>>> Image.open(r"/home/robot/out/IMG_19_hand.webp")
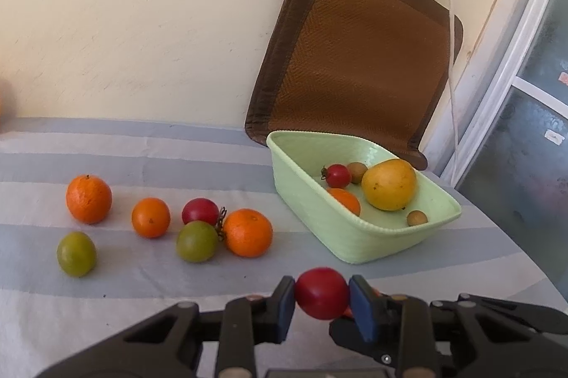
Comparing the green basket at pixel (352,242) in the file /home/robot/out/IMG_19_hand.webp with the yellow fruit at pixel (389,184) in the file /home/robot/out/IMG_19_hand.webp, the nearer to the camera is the green basket.
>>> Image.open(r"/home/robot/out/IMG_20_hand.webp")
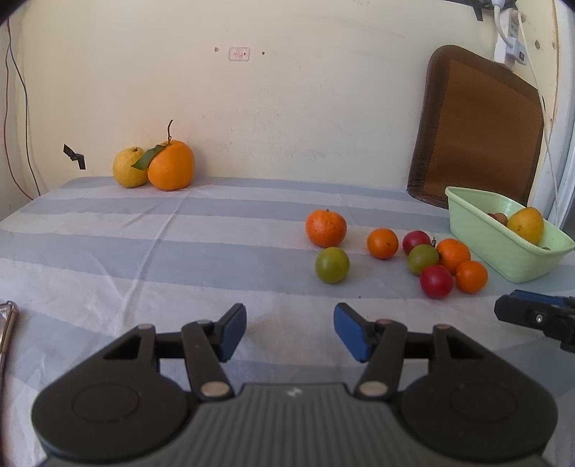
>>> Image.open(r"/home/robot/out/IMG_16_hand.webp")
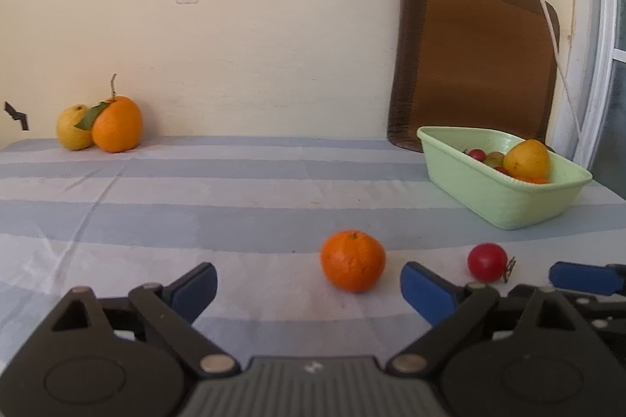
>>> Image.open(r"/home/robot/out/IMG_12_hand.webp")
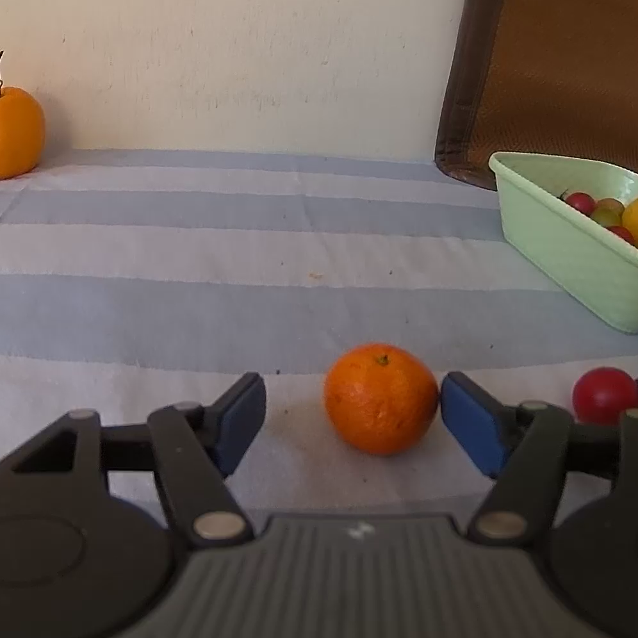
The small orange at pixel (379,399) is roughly 3.9 centimeters across.
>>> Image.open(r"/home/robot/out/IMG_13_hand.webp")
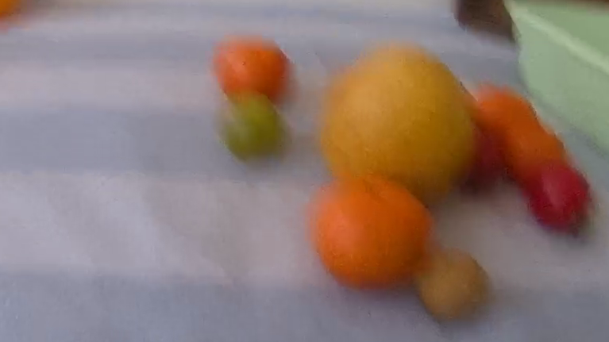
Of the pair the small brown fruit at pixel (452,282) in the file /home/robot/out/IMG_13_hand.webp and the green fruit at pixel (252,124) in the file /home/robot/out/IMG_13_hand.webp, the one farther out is the green fruit.
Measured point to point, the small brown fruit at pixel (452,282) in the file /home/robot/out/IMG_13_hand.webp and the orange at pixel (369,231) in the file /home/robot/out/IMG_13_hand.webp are 3.4 centimeters apart.
